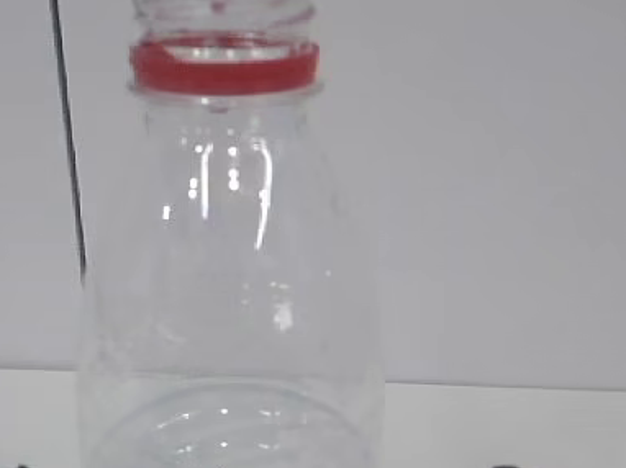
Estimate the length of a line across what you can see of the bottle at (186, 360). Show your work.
Actual size ≈ 16.6 cm
Opposite edges: (81, 360), (377, 360)
Size in pixels = 377 - 81 = 296 px
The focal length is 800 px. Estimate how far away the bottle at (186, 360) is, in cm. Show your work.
Depth = focal length × actual size / size in pixels = 800 × 16.6 / 296 = 44.9 cm
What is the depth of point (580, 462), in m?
0.383
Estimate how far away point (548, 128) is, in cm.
37.5
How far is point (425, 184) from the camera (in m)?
0.391
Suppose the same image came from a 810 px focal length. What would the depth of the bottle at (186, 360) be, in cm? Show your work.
Depth = focal length × actual size / size in pixels = 810 × 16.6 / 296 = 45.4 cm
